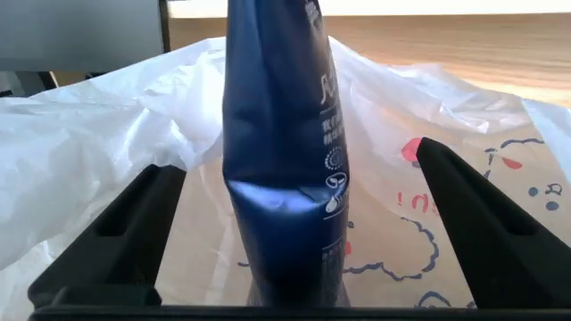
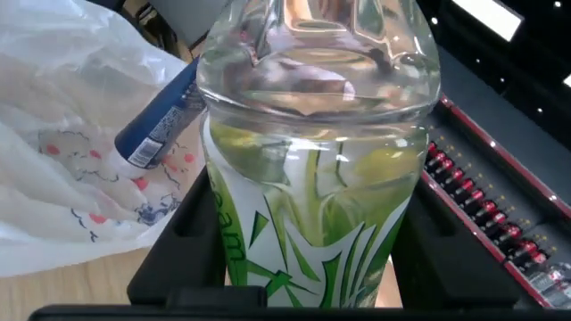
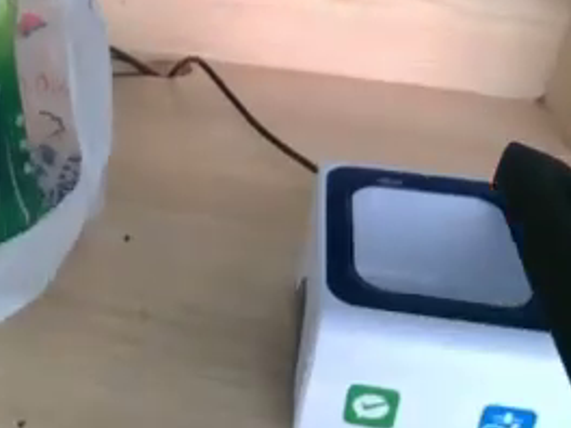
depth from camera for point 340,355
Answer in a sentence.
Point 340,355 appears at a camera distance of 24.3 cm.

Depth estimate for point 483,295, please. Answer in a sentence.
The picture puts point 483,295 at a depth of 29.1 cm.

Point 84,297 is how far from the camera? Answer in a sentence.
The distance between the camera and point 84,297 comes out to 33.8 cm.

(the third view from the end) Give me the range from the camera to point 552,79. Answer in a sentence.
Point 552,79 lies at roughly 29.3 cm from the camera.

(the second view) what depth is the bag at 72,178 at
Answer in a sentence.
Seen from the camera, the bag at 72,178 lies at a depth of 27.6 cm.

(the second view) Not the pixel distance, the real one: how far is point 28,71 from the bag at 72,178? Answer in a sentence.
The straight-line distance between point 28,71 and the bag at 72,178 is 11.2 cm.

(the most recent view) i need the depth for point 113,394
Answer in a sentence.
The depth of point 113,394 is 28.5 cm.

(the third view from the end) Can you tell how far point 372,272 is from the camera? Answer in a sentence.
The z-distance from the camera to point 372,272 is 19.2 cm.

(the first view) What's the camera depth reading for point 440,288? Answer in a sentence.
The scene depth at point 440,288 is 17.7 cm.

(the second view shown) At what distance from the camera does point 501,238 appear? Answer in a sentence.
From where the picture was taken, point 501,238 is about 155.5 cm away.

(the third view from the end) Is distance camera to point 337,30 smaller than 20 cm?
no

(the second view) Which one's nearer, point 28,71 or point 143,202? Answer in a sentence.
When point 28,71 and point 143,202 are compared by distance to the camera, the closer is point 28,71.

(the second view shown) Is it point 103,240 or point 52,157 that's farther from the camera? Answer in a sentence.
Depth comparison of point 103,240 and point 52,157: the farther is point 52,157.

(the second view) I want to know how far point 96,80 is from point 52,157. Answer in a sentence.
A string stretched from point 96,80 to point 52,157 would measure 9.6 cm.

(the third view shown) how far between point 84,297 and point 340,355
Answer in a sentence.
Point 84,297 and point 340,355 are 14.9 cm apart.

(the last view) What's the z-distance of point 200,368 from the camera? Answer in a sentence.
Point 200,368 has a depth from the camera of 30.7 cm.

